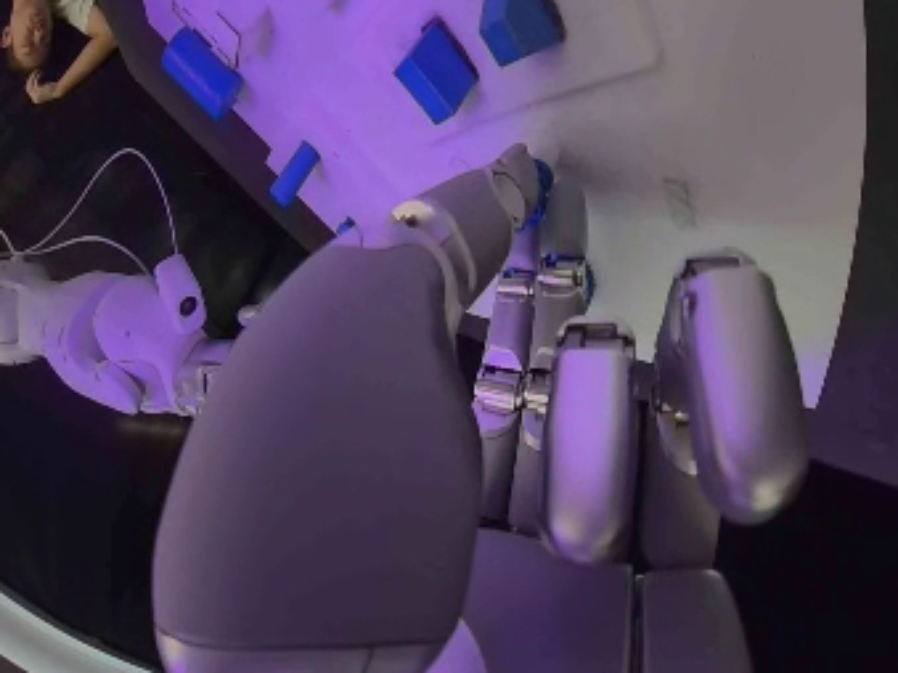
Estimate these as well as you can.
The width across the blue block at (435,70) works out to 2.0 cm.
